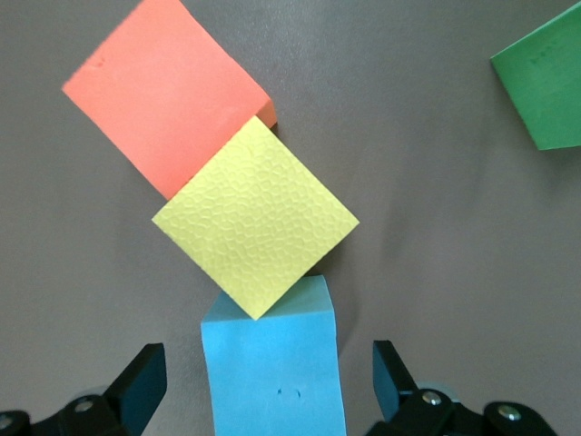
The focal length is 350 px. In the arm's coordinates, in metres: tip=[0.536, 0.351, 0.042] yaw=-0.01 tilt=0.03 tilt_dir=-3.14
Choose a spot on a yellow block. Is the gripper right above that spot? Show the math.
Yellow block: pixel (252, 218)
Spot straight below the gripper: (269, 347)
Offset right in the image ≈ -0.005 m
Offset up in the image ≈ 0.062 m
Image right, in the arm's axes = (cos(yaw), sin(yaw)) = (cos(-0.01), sin(-0.01)) = (1.000, -0.010)
Image up, in the arm's axes = (-sin(yaw), cos(yaw)) = (0.010, 1.000)
Move = offset right · image right + offset up · image up = -0.005 · (1.000, -0.010) + 0.062 · (0.010, 1.000) = (-0.004, 0.062) m
Goal = tip + move = (0.536, 0.351) + (-0.004, 0.062) = (0.532, 0.413) m
Distance to move = √((-0.004)² + 0.062²) = 0.062 m
Lined up (within 0.02 m)? 0.062 ≥ 0.02, so no
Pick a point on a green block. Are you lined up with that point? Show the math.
Green block: pixel (537, 68)
Spot straight below the gripper: (269, 347)
Offset right in the image ≈ 0.132 m
Offset up in the image ≈ 0.130 m
Image right, in the arm's axes = (cos(yaw), sin(yaw)) = (cos(-0.01), sin(-0.01)) = (1.000, -0.010)
Image up, in the arm's axes = (-sin(yaw), cos(yaw)) = (0.010, 1.000)
Move = offset right · image right + offset up · image up = 0.132 · (1.000, -0.010) + 0.130 · (0.010, 1.000) = (0.133, 0.129) m
Goal = tip + move = (0.536, 0.351) + (0.133, 0.129) = (0.669, 0.480) m
Distance to move = √(0.133² + 0.129²) = 0.185 m
Lined up (within 0.02 m)? 0.185 ≥ 0.02, so no
